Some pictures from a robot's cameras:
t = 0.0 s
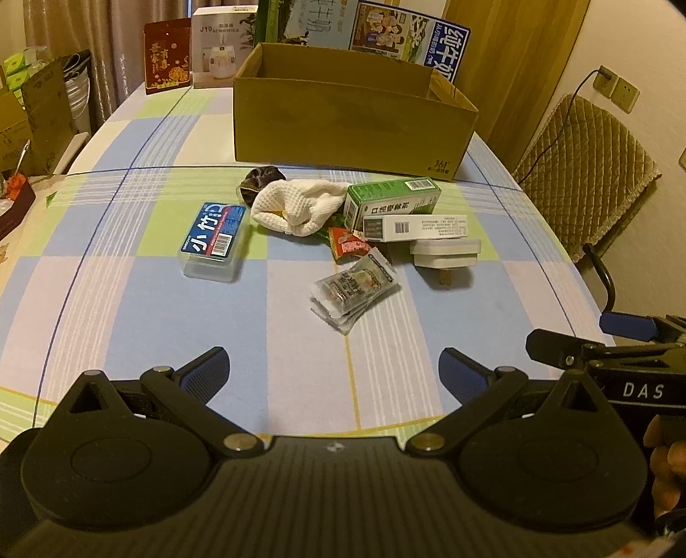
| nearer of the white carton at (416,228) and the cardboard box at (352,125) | the white carton |
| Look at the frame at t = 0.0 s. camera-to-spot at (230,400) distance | 23.0 centimeters |
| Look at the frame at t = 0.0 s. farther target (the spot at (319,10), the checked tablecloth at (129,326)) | the spot at (319,10) |
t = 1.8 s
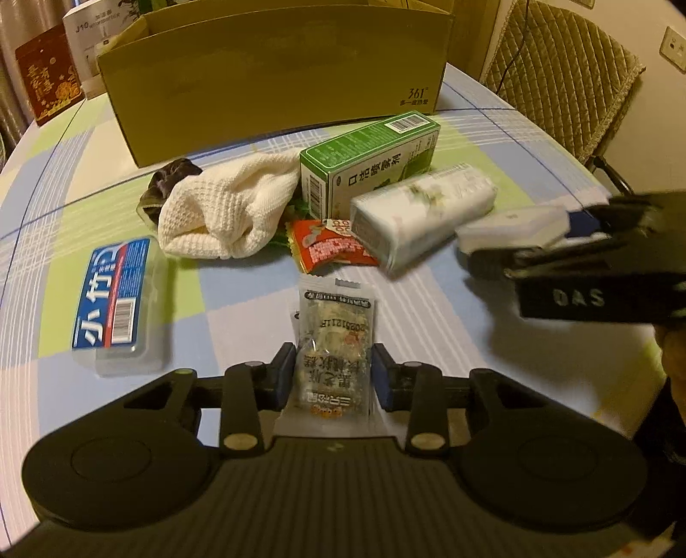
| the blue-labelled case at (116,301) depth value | 15.2 centimeters |
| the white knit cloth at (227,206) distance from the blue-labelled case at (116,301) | 8.6 centimeters |
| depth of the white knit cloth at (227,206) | 17.1 centimeters |
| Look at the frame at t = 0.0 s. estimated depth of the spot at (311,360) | 26.4 centimeters |
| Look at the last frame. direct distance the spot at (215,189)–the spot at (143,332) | 8.9 centimeters |
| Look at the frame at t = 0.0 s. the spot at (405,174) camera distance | 46.8 centimeters |
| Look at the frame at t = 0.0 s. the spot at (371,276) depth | 30.1 centimeters |
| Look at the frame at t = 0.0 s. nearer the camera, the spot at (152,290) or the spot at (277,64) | the spot at (152,290) |
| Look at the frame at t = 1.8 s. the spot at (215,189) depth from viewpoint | 16.7 centimeters |
